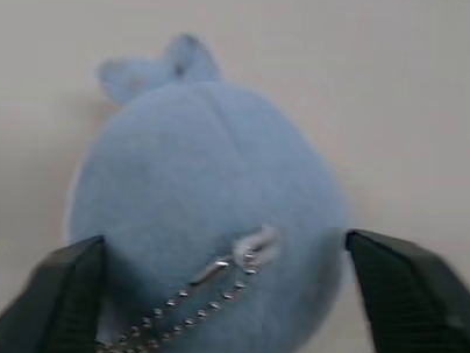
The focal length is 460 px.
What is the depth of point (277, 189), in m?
0.098
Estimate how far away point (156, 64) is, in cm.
14.5
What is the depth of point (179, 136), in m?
0.101
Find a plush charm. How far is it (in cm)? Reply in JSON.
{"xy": [216, 209], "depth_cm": 9.4}
